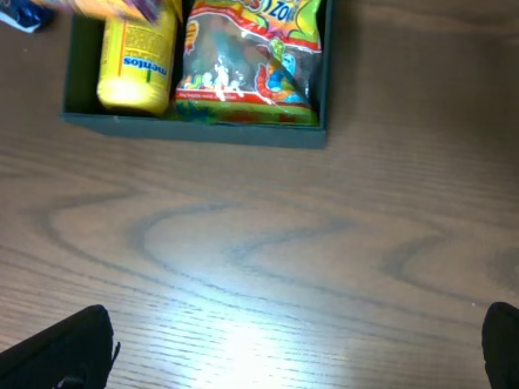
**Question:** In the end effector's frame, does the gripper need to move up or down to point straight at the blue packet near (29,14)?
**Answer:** up

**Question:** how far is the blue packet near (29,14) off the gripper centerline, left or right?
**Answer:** left by 24.1cm

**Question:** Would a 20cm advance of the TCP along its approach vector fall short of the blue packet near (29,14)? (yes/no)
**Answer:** yes

